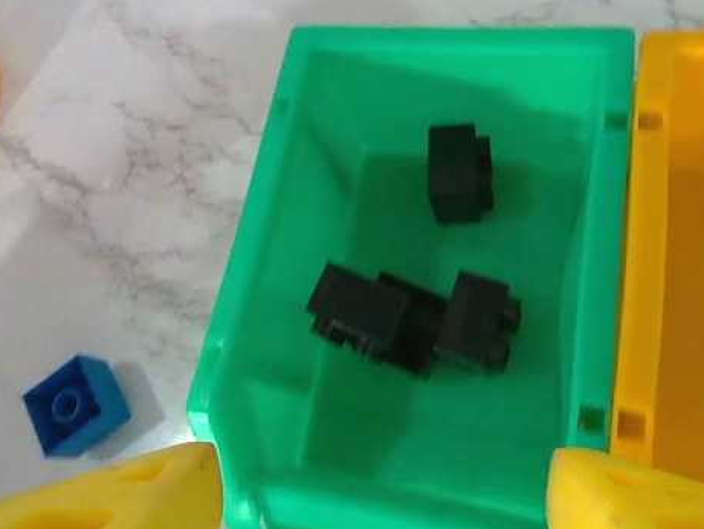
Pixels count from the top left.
> Could you estimate how far the blue brick located at (71, 402) is from the camera, in centimeters?
Around 27.0 centimeters
> Which one's further back, the point at (268, 462) or the point at (179, 335)?
The point at (179, 335)
> Compare the point at (310, 152) with the point at (173, 211): which one is closer to the camera?
The point at (310, 152)
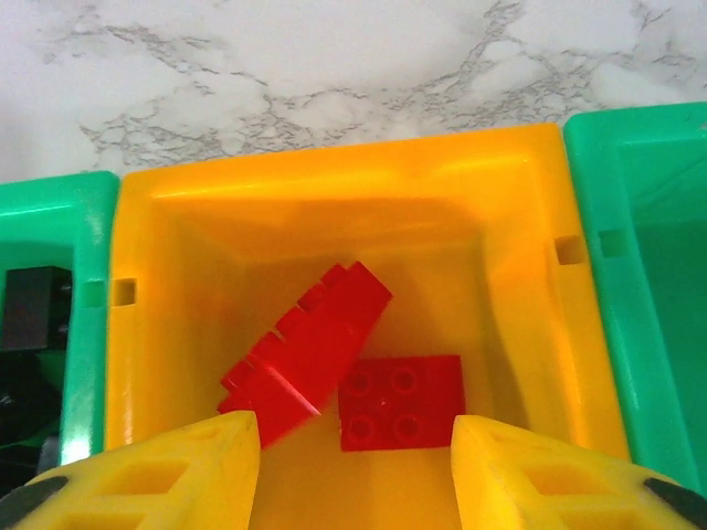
> Could you estimate how far the point at (641, 381) is from the camera, in centimeters?
Around 9.6 centimeters
> Which one's further back, the orange bin located at (331, 189) or the point at (232, 498)?
The orange bin located at (331, 189)
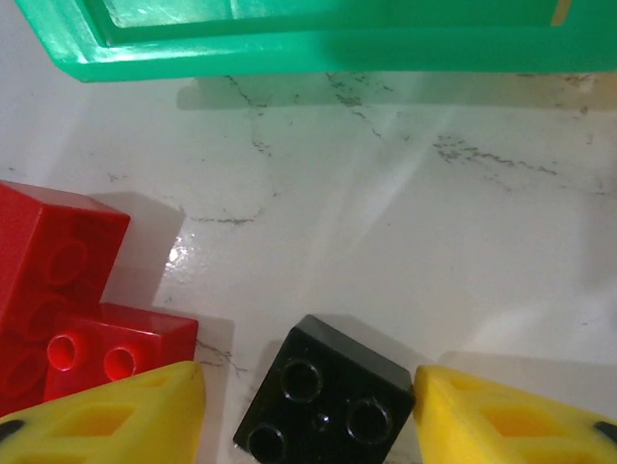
> Could you estimate how far the black lego located at (322, 399) is from the camera, in centimeters?
Around 8.5 centimeters
> Which one's further back, the point at (149, 120) or the point at (600, 116)?
The point at (149, 120)
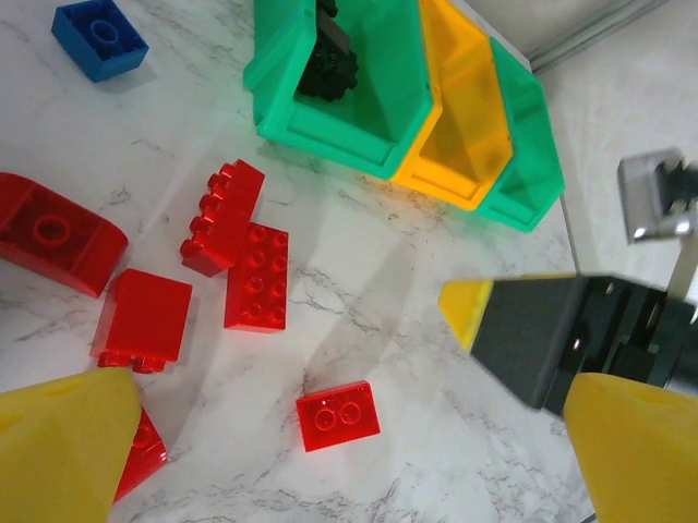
> Could you estimate how far the single two-stud brick located at (339, 415) is from the camera, in centimeters?
Around 26.4 centimeters
> Which one's further back, the point at (58, 299) or the point at (325, 137)?
The point at (325, 137)
